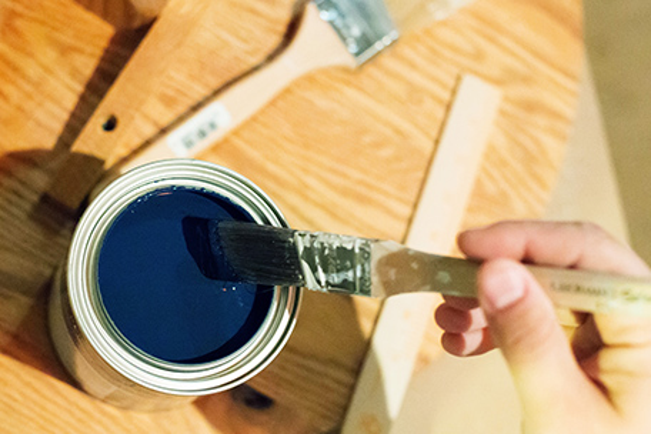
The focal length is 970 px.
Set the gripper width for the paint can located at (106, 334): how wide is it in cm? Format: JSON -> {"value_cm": 10.7}
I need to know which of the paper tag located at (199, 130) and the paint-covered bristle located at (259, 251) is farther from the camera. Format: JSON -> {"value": "paper tag"}
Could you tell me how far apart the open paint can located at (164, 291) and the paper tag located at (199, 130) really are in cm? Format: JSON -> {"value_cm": 12.5}
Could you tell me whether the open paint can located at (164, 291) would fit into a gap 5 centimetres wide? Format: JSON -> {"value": false}
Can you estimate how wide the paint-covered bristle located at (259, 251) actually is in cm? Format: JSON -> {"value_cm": 2.8}
